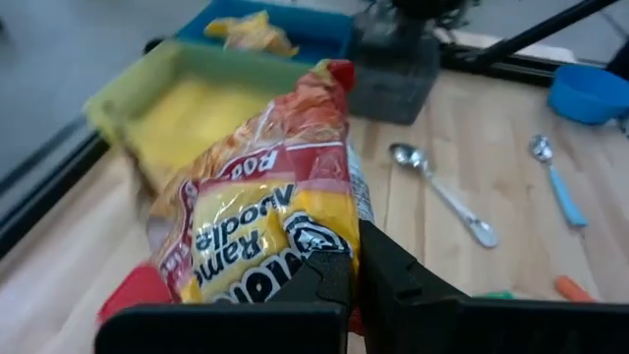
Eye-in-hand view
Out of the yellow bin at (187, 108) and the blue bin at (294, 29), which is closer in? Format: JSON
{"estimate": "yellow bin"}

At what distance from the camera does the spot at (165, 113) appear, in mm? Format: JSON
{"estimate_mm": 459}

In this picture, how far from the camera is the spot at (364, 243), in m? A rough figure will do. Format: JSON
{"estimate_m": 0.09}

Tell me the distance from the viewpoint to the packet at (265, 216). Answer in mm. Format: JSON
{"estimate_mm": 99}

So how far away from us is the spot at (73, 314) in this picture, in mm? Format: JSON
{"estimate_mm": 276}

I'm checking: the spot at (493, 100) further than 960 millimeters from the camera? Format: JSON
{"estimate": false}

